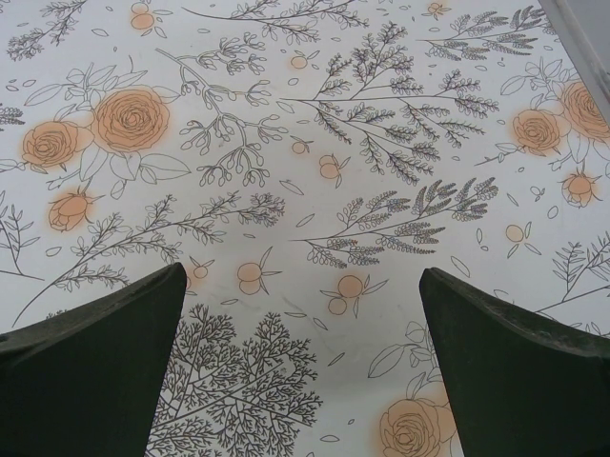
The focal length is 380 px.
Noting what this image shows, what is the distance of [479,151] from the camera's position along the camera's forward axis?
0.203 metres

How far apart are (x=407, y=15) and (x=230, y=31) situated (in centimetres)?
10.9

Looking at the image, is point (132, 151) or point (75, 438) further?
point (132, 151)

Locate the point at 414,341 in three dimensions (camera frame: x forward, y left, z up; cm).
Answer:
(17.1, -4.9, -5.2)

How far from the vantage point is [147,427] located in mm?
116

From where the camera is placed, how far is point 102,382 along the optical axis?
0.090 m

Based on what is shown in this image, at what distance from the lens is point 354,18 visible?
0.226 metres

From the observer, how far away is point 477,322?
0.331ft

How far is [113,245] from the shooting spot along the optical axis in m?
0.176

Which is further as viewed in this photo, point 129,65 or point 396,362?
point 129,65

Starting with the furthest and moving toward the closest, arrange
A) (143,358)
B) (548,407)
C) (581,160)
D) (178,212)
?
1. (581,160)
2. (178,212)
3. (143,358)
4. (548,407)

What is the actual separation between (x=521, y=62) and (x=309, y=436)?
23.7cm

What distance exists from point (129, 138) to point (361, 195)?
124 millimetres

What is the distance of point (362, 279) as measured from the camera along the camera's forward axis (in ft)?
0.585

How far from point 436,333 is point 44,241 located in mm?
177

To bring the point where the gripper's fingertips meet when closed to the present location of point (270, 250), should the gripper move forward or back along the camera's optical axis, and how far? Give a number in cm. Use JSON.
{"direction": "forward", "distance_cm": 3.0}

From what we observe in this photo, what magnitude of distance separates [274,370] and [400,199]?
0.338ft

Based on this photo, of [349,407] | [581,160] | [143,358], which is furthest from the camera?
[581,160]

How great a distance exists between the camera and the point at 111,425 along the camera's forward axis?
94 millimetres

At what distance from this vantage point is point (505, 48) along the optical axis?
226mm

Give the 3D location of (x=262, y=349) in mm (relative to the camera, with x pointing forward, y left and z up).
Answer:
(166, 20, -55)

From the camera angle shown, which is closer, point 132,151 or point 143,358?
point 143,358

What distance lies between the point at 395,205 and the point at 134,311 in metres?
0.131

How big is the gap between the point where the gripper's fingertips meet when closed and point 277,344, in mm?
39

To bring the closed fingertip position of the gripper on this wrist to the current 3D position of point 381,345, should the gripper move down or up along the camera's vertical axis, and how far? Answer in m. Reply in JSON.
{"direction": "down", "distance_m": 0.034}

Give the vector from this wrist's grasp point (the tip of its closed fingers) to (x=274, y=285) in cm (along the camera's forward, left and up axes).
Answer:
(2.6, 1.3, -0.8)

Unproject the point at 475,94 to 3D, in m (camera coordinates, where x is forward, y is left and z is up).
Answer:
(0.214, -0.097, 0.076)
